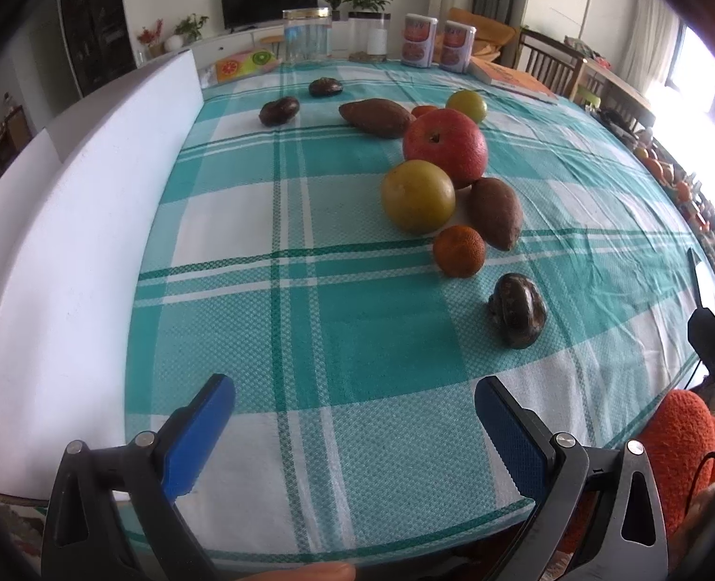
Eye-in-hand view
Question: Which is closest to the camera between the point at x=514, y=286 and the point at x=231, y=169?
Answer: The point at x=514, y=286.

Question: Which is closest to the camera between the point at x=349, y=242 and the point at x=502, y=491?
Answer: The point at x=502, y=491.

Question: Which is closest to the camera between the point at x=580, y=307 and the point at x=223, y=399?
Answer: The point at x=223, y=399.

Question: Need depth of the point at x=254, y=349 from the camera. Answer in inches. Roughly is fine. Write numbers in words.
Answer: Six inches.

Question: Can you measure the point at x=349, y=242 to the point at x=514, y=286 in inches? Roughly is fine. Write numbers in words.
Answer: Four inches.

